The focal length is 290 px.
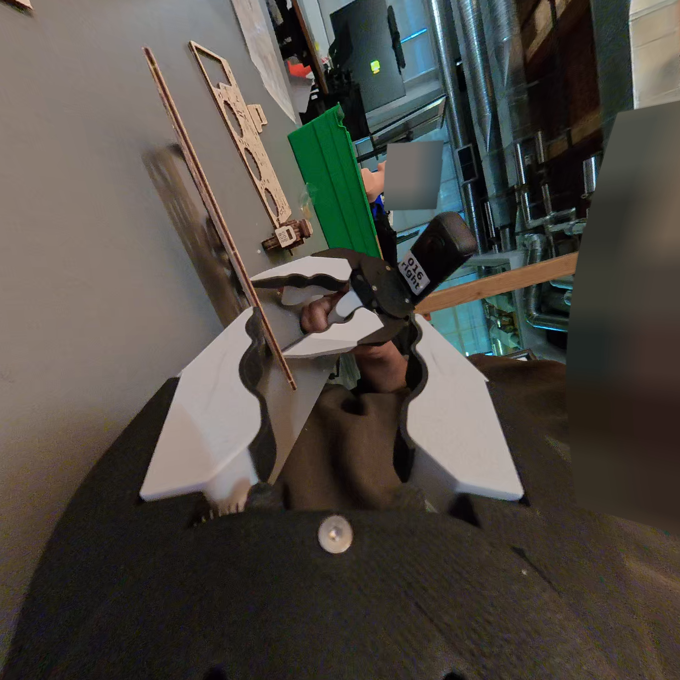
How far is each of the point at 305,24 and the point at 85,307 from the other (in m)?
2.915

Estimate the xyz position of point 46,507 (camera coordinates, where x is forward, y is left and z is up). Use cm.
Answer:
(8.6, 8.8, -5.0)

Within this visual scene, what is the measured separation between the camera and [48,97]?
117mm

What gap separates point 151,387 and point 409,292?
0.805 feet

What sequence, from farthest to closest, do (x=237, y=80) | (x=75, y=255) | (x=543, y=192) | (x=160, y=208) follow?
(x=543, y=192) → (x=237, y=80) → (x=160, y=208) → (x=75, y=255)

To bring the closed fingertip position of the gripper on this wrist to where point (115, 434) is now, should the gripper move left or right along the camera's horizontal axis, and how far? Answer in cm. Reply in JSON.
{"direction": "left", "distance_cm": 8.6}

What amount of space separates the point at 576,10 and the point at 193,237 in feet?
16.346

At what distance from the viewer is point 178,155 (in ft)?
0.632

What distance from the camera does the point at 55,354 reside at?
0.098 metres

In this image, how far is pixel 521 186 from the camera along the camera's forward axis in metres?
3.941

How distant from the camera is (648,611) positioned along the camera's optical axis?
17.8cm

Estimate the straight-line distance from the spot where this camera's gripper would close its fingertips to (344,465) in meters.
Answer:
0.190

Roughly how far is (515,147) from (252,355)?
520.2 centimetres

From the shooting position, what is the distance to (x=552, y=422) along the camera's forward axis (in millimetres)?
307

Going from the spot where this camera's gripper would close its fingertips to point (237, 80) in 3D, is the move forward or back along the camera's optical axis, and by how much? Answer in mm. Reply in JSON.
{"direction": "forward", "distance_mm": 185}

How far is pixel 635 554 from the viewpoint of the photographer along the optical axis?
204 mm

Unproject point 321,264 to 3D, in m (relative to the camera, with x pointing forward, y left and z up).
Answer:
(0.252, 0.017, 0.067)

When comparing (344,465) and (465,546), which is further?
(344,465)

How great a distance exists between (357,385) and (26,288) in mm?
390

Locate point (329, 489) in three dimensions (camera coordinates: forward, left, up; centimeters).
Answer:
(27.1, 1.0, -14.3)

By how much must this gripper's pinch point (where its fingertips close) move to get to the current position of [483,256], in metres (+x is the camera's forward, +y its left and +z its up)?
(4.827, -2.501, 1.435)

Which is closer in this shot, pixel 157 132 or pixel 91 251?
pixel 91 251

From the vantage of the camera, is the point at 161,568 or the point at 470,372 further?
the point at 470,372

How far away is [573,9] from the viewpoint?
2.928m

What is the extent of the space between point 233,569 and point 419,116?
1.518 metres

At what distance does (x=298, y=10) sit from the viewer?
1.875 meters

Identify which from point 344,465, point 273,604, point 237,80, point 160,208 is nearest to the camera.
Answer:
point 273,604
